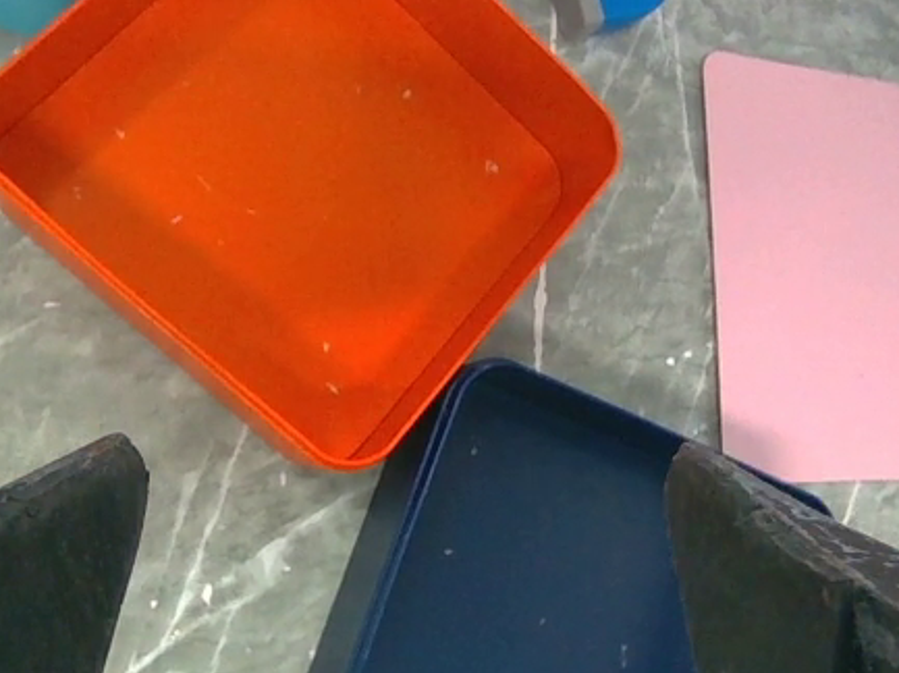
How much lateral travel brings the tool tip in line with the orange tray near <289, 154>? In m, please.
Should be 0.059m left.

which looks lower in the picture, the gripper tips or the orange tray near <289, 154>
In the picture, the gripper tips appear lower than the orange tray near <289, 154>.

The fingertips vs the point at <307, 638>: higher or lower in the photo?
In the photo, the fingertips appear higher than the point at <307, 638>.

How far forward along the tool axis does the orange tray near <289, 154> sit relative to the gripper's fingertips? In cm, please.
Looks like 21.9cm.

